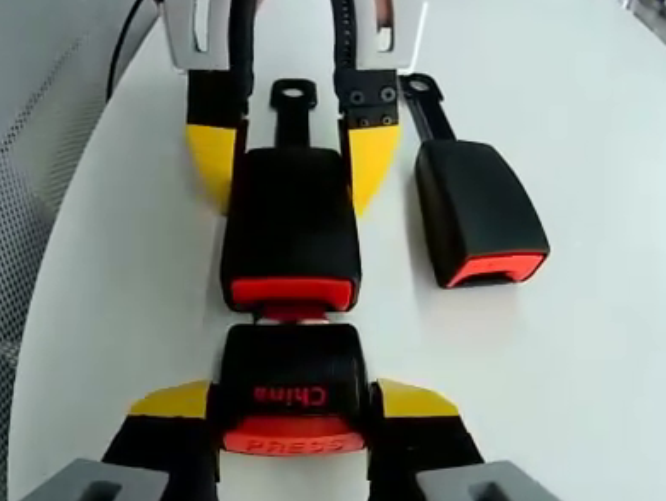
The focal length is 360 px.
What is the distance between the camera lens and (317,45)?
0.852 feet

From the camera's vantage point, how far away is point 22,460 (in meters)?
0.09

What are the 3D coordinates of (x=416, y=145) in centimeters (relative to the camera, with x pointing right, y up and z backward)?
(5.1, 6.2, -20.8)

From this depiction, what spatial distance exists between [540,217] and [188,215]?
201 millimetres

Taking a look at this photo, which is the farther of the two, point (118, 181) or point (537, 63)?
point (537, 63)

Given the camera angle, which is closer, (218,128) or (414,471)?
(414,471)

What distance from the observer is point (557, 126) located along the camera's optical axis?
0.816 feet

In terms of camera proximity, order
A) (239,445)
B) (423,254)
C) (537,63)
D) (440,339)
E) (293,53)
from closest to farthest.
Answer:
(239,445) < (440,339) < (423,254) < (293,53) < (537,63)

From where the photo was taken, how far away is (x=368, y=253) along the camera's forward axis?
0.17 m

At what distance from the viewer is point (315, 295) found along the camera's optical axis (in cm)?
13.3

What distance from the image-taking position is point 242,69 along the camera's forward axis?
119mm

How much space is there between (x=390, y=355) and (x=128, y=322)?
11.2cm

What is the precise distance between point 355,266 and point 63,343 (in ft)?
0.43

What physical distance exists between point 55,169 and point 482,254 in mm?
241

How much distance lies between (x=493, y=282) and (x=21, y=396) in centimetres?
22.6

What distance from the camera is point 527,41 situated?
0.32 metres

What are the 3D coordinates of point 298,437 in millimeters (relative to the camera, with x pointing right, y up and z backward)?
(-9, -59, -103)

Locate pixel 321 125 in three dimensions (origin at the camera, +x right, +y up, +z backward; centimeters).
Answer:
(-0.6, 7.4, -20.7)

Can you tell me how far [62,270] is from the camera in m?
0.14

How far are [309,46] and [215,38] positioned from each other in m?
0.17

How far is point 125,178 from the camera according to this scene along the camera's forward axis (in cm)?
17.4

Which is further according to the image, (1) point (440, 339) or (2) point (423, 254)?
(2) point (423, 254)

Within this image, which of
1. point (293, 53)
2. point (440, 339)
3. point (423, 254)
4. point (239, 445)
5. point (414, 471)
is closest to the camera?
point (414, 471)
